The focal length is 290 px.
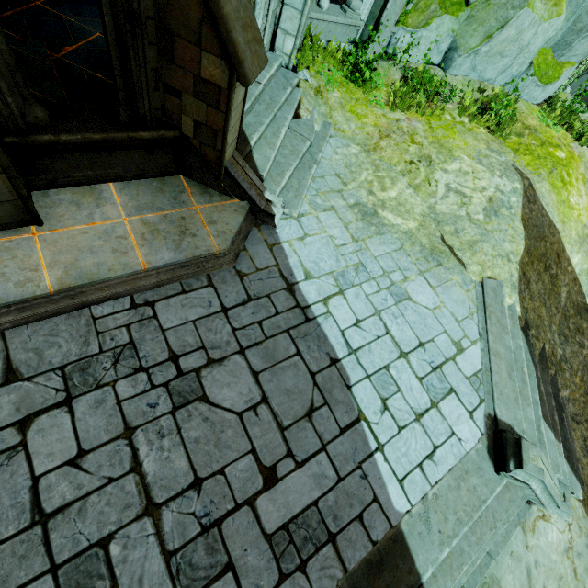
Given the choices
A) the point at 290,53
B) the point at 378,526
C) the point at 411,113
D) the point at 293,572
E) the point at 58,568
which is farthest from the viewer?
the point at 411,113

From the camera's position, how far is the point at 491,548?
4.76 metres

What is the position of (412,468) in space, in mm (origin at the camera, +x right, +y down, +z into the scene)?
(1812, 2651, 4477)

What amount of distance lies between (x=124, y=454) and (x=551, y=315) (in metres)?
10.4

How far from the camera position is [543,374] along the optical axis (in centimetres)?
714

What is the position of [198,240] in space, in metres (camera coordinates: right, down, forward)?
(-1.54, -0.87, 4.77)

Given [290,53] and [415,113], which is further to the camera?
[415,113]

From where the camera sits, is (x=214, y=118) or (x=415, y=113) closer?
(x=214, y=118)

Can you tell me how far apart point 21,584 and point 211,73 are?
592cm

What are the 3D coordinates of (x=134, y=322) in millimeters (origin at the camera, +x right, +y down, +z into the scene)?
(-2266, 398, 4180)

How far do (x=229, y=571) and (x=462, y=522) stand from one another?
339cm

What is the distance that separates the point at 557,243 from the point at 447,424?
7366 millimetres

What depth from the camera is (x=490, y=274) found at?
7.15m

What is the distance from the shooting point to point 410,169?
812 centimetres

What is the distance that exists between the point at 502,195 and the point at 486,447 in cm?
652

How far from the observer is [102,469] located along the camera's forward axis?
3.35m

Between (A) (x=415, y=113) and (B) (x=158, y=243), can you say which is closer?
(B) (x=158, y=243)

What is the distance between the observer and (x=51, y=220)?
4.16 m

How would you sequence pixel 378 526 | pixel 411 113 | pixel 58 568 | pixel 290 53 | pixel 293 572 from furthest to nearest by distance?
pixel 411 113 → pixel 290 53 → pixel 378 526 → pixel 293 572 → pixel 58 568

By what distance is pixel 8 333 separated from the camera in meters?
3.66

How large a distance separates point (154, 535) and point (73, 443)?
4.52ft

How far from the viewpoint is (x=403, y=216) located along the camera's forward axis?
7.26 meters

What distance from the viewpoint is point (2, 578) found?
2773 mm
